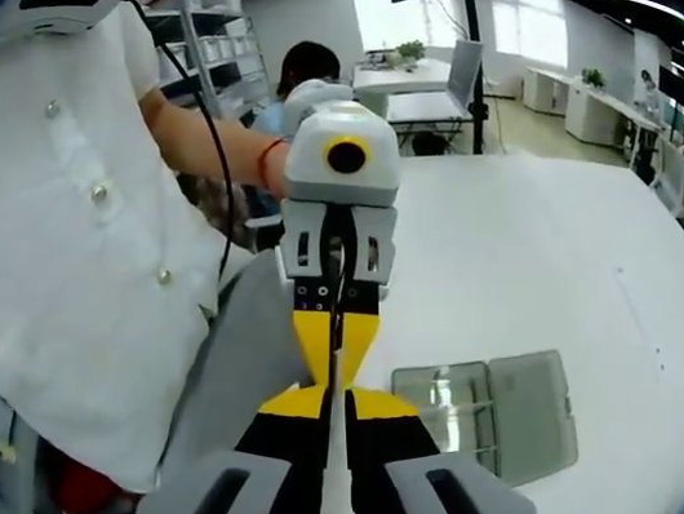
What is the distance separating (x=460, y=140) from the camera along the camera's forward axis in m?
2.317

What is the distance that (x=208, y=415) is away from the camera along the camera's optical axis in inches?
8.55

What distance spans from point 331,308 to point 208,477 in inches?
4.92

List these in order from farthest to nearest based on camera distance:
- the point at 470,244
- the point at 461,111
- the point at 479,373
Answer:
the point at 461,111 > the point at 470,244 > the point at 479,373

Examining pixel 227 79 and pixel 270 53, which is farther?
pixel 270 53

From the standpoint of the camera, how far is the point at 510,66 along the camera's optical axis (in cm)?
309.5

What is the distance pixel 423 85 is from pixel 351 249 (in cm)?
209.1

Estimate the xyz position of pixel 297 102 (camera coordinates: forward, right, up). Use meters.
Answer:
(0.159, -0.029, 0.102)

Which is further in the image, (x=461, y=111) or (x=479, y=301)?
(x=461, y=111)

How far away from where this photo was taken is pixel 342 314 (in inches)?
6.51

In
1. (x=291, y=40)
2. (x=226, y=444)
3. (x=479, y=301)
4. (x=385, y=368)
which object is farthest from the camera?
(x=291, y=40)

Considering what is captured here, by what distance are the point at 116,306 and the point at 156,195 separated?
10.1cm

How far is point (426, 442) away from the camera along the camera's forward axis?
2.52 inches

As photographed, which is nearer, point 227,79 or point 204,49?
point 204,49

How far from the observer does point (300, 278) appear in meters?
0.165

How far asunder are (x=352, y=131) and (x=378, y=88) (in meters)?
2.037

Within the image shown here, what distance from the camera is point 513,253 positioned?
0.437 m

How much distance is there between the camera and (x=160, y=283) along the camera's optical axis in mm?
181

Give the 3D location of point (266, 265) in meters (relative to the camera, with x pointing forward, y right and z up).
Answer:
(0.331, -0.094, -0.010)

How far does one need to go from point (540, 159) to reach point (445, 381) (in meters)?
0.782

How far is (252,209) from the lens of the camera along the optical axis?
1.018 meters

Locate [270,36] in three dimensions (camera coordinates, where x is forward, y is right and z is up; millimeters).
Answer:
(2984, -1042, 3295)

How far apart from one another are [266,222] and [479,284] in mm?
748
